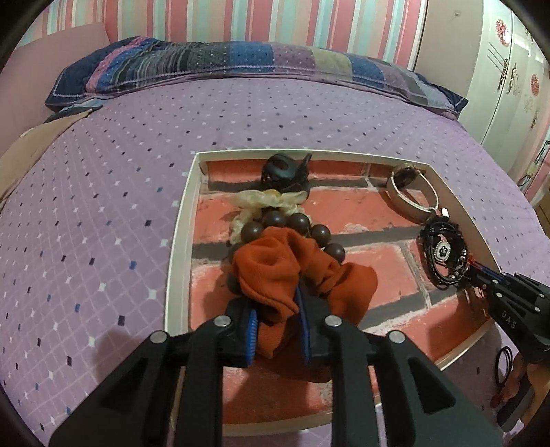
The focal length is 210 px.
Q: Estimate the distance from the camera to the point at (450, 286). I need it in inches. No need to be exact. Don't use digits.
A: six inches
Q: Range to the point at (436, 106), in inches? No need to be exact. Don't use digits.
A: thirty inches
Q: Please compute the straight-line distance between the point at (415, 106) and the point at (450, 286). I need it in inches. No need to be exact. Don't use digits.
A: thirty-nine inches
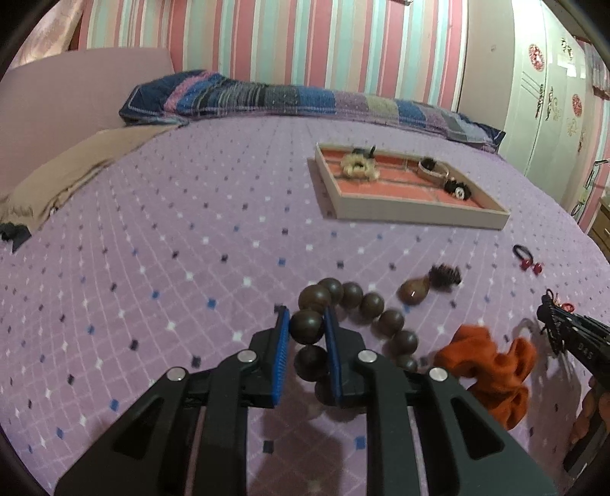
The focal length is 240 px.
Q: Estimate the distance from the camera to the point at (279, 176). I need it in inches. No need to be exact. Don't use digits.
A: fifteen inches
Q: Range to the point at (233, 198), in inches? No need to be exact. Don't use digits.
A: twelve inches
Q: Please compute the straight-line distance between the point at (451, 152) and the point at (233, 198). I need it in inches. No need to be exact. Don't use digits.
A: thirty-four inches
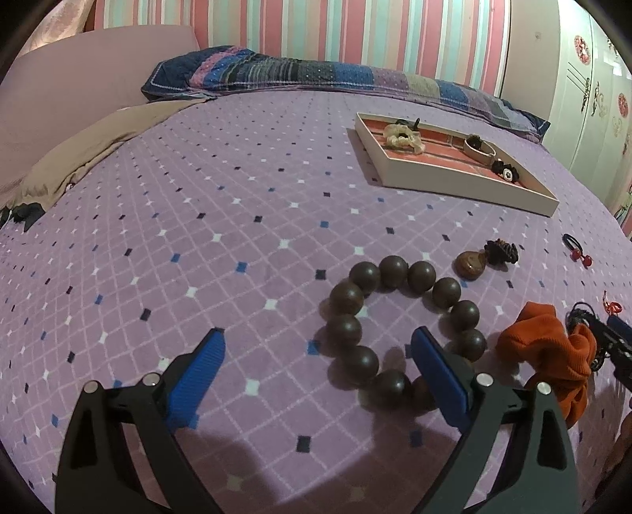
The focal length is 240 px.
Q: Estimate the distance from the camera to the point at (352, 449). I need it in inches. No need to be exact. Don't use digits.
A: three inches
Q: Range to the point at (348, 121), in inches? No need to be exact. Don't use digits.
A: eighteen inches
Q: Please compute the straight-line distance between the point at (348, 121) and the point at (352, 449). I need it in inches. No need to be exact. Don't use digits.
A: twenty-one inches
